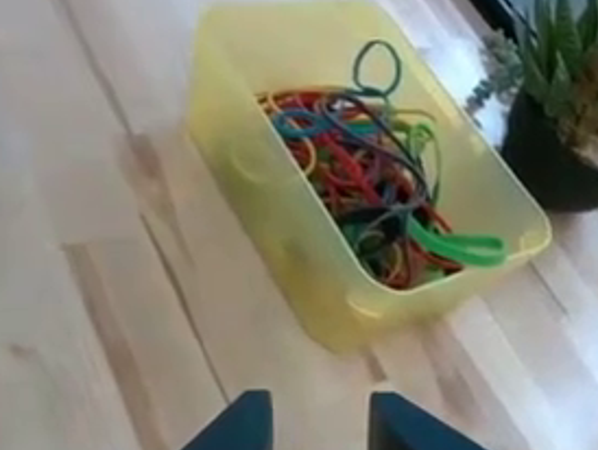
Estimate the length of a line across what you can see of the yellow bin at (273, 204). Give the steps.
Actual size ≈ 13.8 cm
Edge pixels: (236, 216), (443, 89)
Size in the image = √((443 − 236)² + (216 − 89)²) = 243 px
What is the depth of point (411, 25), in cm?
54.8
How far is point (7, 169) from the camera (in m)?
0.35
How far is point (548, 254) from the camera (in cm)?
45.7
